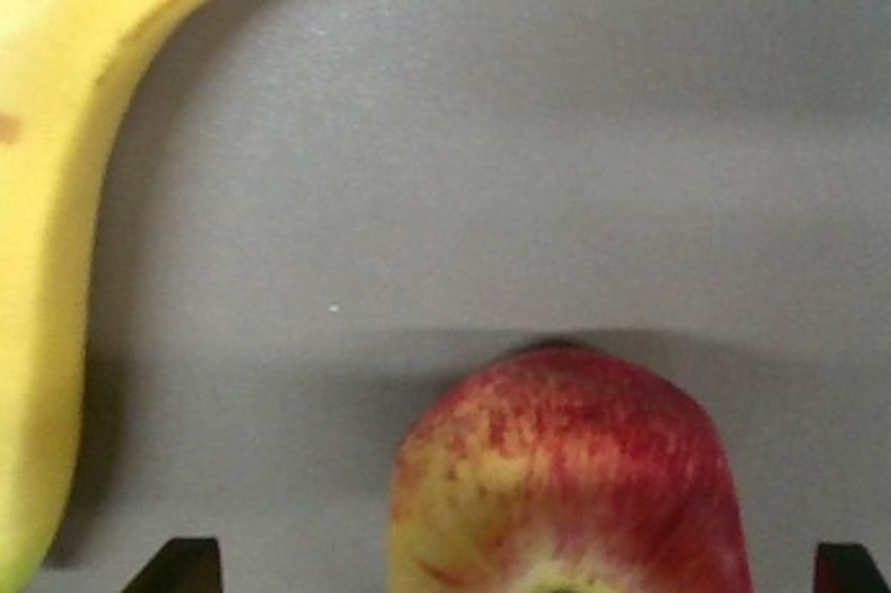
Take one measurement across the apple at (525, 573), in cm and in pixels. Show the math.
Actual size ≈ 5.8 cm
Edge pixels: (390, 592), (745, 544)
Size in pixels = √((745 − 390)² + (592 − 544)²) = 358 px
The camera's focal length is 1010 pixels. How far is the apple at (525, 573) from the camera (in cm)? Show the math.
Depth = focal length × actual size ÷ size in pixels = 1010 × 5.8 ÷ 358 = 16.4 cm
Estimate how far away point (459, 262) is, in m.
0.21
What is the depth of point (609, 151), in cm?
20.7
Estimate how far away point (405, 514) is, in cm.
16.6
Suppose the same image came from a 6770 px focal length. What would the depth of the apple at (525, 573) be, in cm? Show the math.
Depth = focal length × actual size ÷ size in pixels = 6770 × 5.8 ÷ 358 = 109.7 cm
